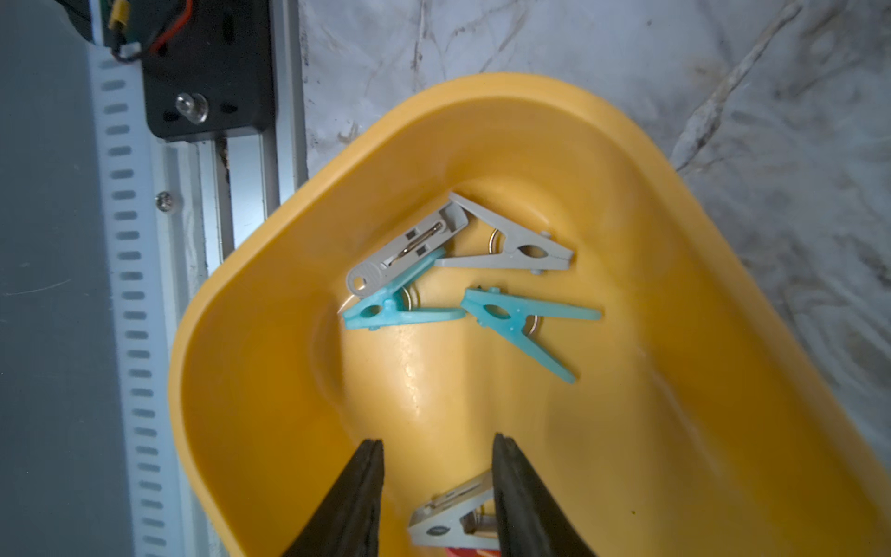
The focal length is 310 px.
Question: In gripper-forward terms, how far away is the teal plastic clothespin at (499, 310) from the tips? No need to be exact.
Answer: About 52 mm.

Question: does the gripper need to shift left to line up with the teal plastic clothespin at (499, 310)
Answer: No.

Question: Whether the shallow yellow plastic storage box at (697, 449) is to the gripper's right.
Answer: Yes.

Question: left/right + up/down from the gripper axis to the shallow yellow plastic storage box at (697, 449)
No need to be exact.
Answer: 106 mm right, 30 mm down.

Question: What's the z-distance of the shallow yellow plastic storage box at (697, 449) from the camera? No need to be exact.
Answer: About 130 mm.

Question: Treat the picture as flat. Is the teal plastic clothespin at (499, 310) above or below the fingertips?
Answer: Above.

